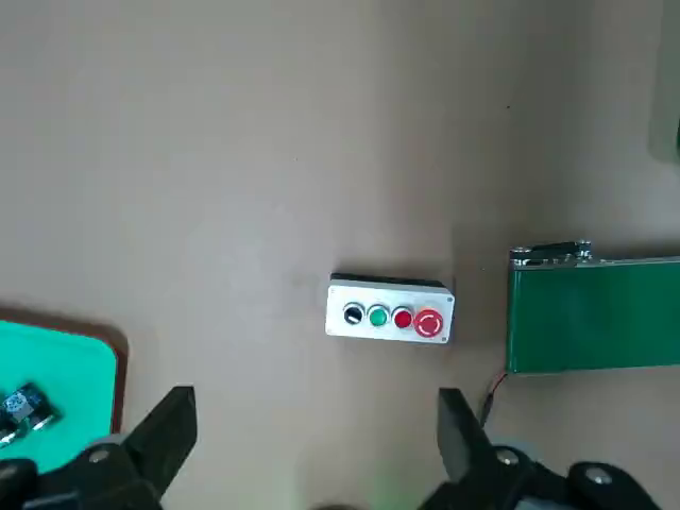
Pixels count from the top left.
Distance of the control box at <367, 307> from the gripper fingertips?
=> around 40.0 centimetres
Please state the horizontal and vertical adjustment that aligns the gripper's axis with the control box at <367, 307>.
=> right 3.5 centimetres / down 6.2 centimetres
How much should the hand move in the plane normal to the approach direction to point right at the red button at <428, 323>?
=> right 11.6 centimetres / down 8.0 centimetres
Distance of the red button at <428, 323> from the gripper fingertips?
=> around 40.6 centimetres
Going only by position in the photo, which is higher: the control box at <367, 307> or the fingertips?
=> the control box at <367, 307>
